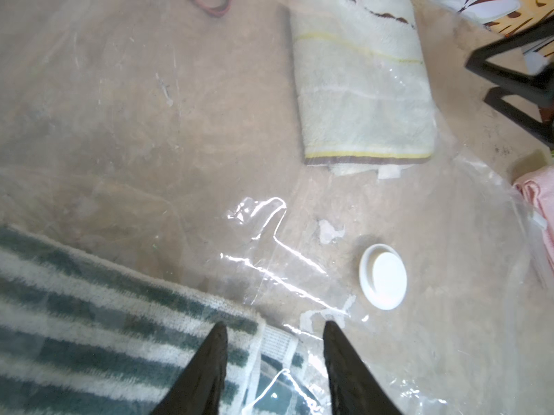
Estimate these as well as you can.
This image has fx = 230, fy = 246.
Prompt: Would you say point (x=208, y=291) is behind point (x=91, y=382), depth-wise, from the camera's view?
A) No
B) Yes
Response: B

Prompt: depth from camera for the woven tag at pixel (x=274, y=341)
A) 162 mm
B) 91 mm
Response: A

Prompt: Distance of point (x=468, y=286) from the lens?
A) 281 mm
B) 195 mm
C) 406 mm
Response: A

